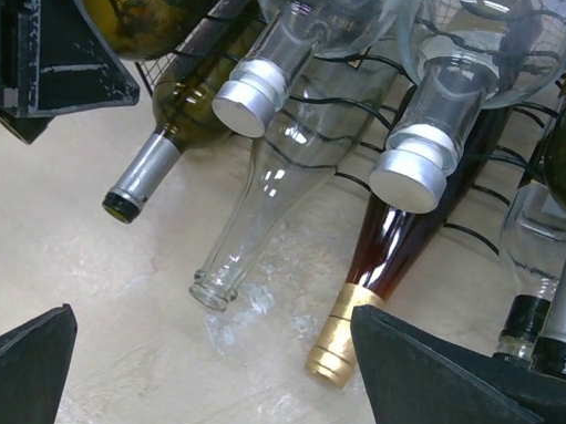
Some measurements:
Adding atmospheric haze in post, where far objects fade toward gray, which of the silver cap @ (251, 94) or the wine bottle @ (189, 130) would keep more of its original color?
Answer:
The silver cap.
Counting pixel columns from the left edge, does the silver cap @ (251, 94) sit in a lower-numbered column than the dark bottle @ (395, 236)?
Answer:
Yes.
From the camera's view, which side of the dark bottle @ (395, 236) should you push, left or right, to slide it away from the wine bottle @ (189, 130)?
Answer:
Left.
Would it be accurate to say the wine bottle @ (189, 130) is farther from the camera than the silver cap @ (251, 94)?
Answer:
Yes.
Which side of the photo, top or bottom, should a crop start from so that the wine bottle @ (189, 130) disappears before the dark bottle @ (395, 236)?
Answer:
Top.
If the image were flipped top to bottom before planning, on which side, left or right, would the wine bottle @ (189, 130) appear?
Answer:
Left.
